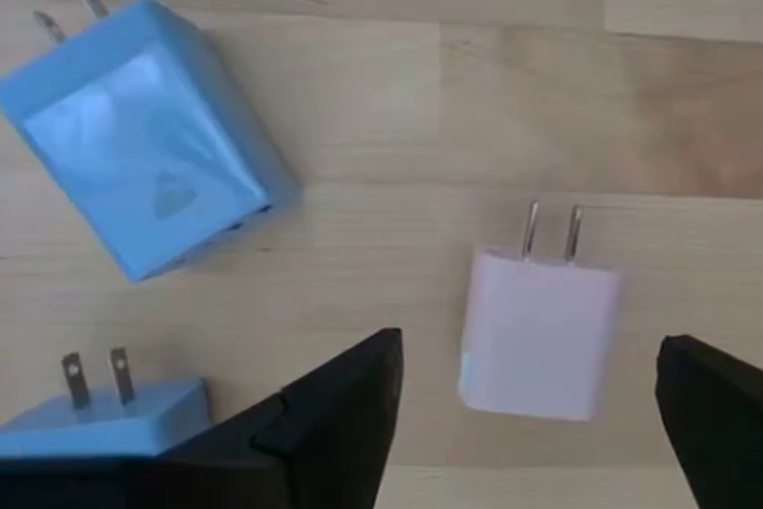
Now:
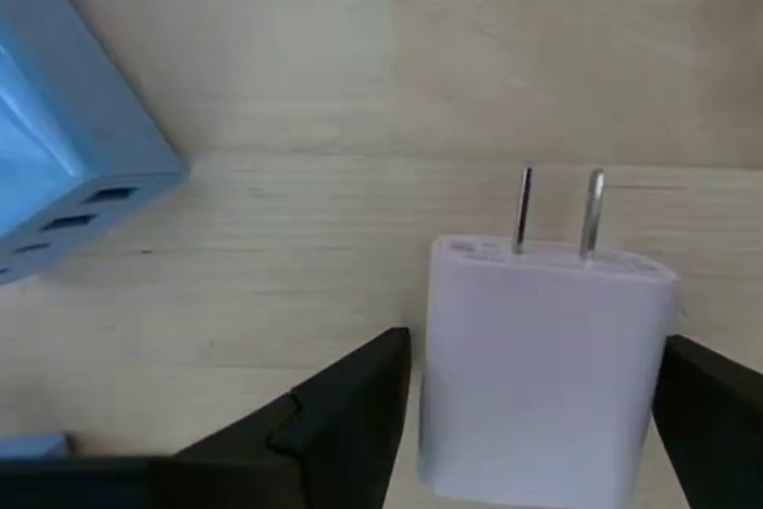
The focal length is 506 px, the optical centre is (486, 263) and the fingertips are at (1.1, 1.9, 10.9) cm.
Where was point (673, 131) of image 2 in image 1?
[619, 171]
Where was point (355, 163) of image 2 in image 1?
[414, 189]
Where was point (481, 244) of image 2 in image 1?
[504, 250]
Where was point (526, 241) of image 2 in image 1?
[532, 250]
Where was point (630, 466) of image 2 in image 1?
[596, 392]
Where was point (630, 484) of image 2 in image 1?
[596, 402]
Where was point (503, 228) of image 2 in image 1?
[515, 239]
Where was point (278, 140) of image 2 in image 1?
[363, 172]
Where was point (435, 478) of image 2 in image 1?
[471, 391]
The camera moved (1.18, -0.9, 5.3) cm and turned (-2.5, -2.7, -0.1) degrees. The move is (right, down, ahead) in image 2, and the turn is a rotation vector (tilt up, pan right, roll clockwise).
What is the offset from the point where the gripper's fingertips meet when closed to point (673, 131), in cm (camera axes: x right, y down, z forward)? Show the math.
In image 1: (619, 171)
Lens distortion: small
Without the rotation = (619, 171) rotated by (2.5, 2.7, 0.1) degrees = (646, 147)
Parallax in x = 646 - 673 = -27 px
Pixels from centre = 646 - 486 = 160 px
Depth = (focal length * move right - pixels from centre * move ahead) / parallax = (506 * 1.18 - 160 * 5.3) / (-27) = (597.08 - 848) / (-27) = -250.92 / (-27) = 9.3 cm
Right of the camera = (x - centre x) * depth / focal length = (673 - 486) * 9.3 / 506 = 3.4 cm
Down from the camera = (y - centre y) * depth / focal length = (131 - 263) * 9.3 / 506 = -2.4 cm
Offset = (right, down, depth) - fingertips = (3.4, -2.4, 9.3) - (1.1, 1.9, 10.9) = (2.3, -4.3, -1.6) cm
Between the fingers? no
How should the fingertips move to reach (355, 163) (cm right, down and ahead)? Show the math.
In image 1: (414, 189)
Lens distortion: small
Without the rotation = (414, 189) rotated by (2.5, 2.7, 0.1) degrees = (438, 167)
Parallax in x = 438 - 355 = 83 px
Pixels from centre = 438 - 486 = -48 px
Depth = (focal length * move right - pixels from centre * move ahead) / parallax = (506 * 1.18 - (-48) * 5.3) / 83 = (597.08 - (-254.4)) / 83 = 851.48 / 83 = 10.3 cm
Right of the camera = (x - centre x) * depth / focal length = (355 - 486) * 10.3 / 506 = -2.7 cm
Down from the camera = (y - centre y) * depth / focal length = (163 - 263) * 10.3 / 506 = -2.0 cm
Offset = (right, down, depth) - fingertips = (-2.7, -2.0, 10.3) - (1.1, 1.9, 10.9) = (-3.8, -3.9, -0.6) cm
Between the fingers? no
